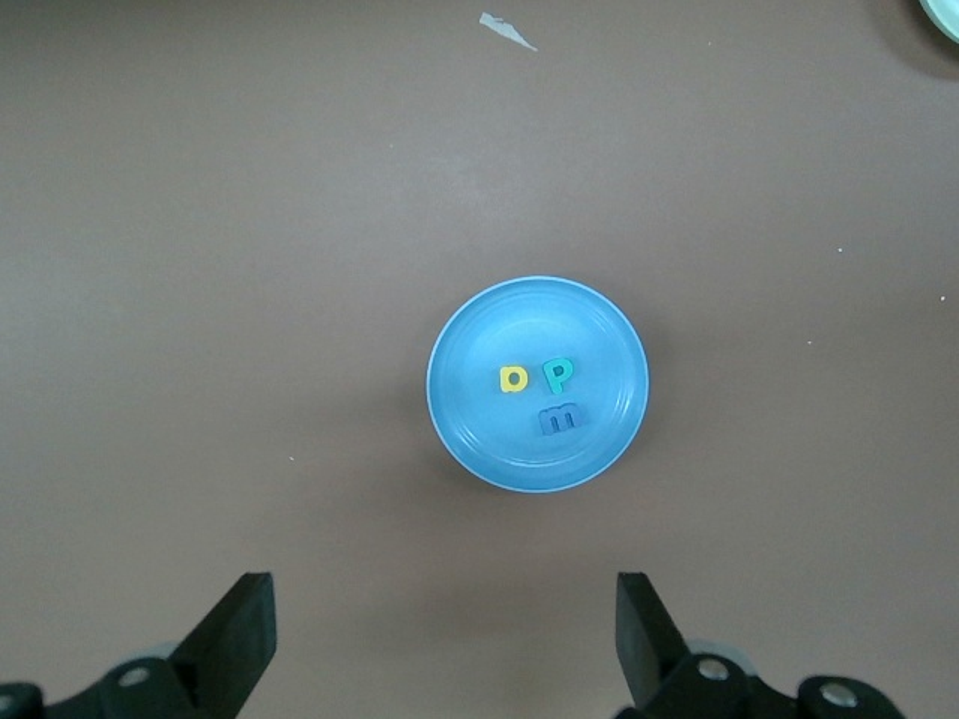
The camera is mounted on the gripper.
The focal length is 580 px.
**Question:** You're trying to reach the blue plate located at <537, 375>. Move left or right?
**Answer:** Right.

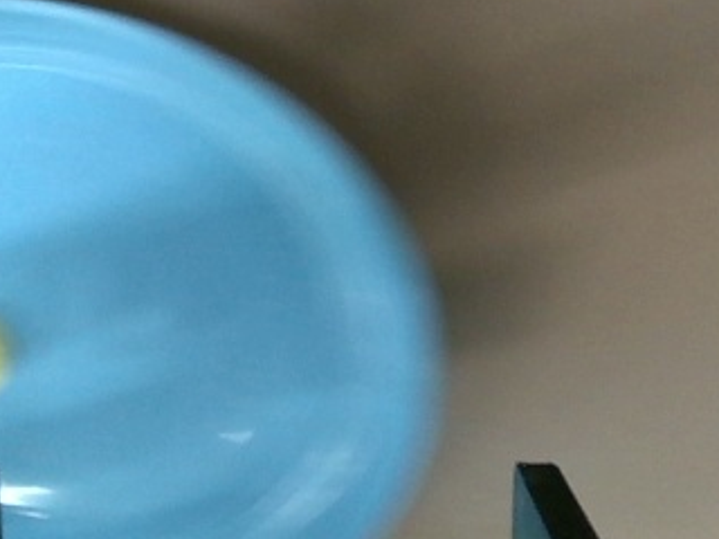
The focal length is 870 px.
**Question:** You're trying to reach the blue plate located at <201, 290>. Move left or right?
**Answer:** Left.

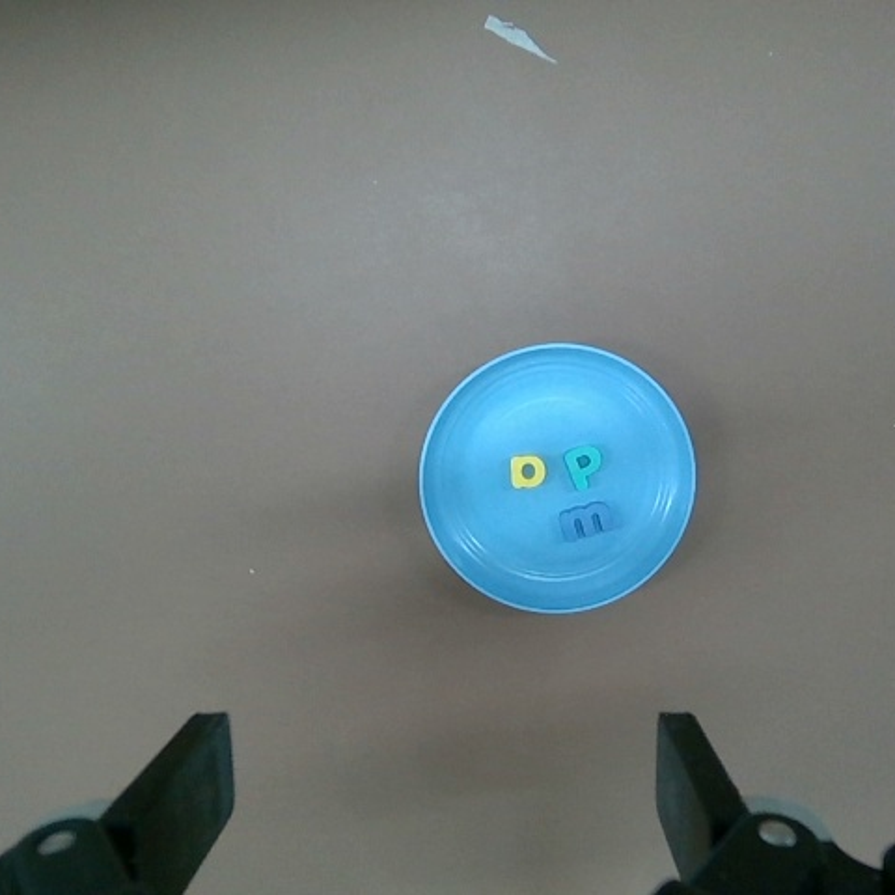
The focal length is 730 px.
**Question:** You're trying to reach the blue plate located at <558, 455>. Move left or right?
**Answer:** Right.

